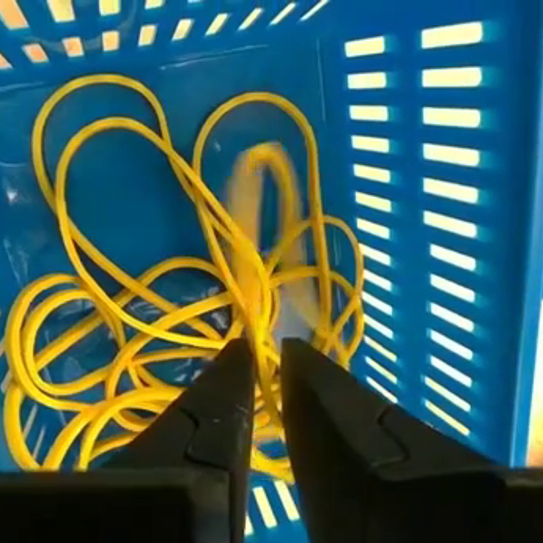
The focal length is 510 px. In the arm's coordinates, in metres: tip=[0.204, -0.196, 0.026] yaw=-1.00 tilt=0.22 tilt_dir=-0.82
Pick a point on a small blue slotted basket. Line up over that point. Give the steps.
Small blue slotted basket: pixel (452, 205)
Spot straight below the gripper: (245, 315)
Error right in the picture ~ 0.034 m
Error up in the picture ~ 0.034 m
Picture right, in the arm's axes = (cos(yaw), sin(yaw)) = (cos(-1.00), sin(-1.00)) = (0.540, -0.841)
Picture up, in the arm's axes = (-sin(yaw), cos(yaw)) = (0.841, 0.540)
Move = error right * picture right + error up * picture up = 0.034 * (0.540, -0.841) + 0.034 * (0.841, 0.540) = (0.047, -0.010) m
Goal = tip + move = (0.204, -0.196) + (0.047, -0.010) = (0.251, -0.206) m
Length of the move = sqrt(0.047**2 + (-0.010)**2) = 0.048 m
Lined up before the move (within 0.02 m)? 0.048 >= 0.02, so no
